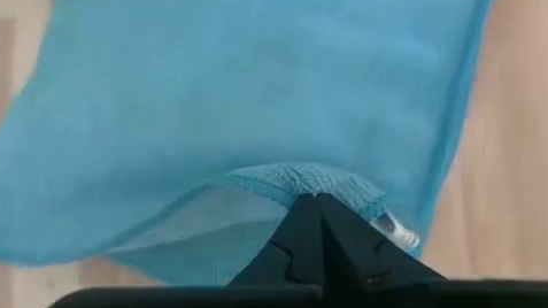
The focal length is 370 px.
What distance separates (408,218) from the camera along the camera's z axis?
156 mm

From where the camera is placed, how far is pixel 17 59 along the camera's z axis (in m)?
0.184

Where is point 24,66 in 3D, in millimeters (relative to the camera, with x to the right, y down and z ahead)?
(-125, -44, 183)

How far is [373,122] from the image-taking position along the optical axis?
0.159m

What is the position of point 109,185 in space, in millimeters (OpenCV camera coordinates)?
(-76, 15, 172)

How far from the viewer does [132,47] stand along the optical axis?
0.571ft

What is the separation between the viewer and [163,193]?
16.9 cm

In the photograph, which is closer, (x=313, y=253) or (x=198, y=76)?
(x=313, y=253)

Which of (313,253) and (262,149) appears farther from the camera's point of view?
(262,149)

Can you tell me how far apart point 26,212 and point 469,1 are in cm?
22.4

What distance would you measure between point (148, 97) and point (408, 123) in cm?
11.7

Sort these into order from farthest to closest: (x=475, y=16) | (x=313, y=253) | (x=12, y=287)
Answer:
(x=12, y=287), (x=475, y=16), (x=313, y=253)

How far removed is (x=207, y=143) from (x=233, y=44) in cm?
4.6

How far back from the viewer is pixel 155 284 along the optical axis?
6.68 inches

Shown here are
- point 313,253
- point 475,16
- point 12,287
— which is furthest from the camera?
point 12,287

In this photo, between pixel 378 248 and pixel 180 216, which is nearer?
pixel 378 248

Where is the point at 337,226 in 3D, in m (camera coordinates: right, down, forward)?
(0.014, 0.016, 0.081)

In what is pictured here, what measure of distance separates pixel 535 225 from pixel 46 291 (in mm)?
220

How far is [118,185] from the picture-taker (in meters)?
0.171

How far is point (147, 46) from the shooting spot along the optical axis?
17.3 centimetres

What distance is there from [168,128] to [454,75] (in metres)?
0.127

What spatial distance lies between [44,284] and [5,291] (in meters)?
0.021

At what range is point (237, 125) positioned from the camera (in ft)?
0.545
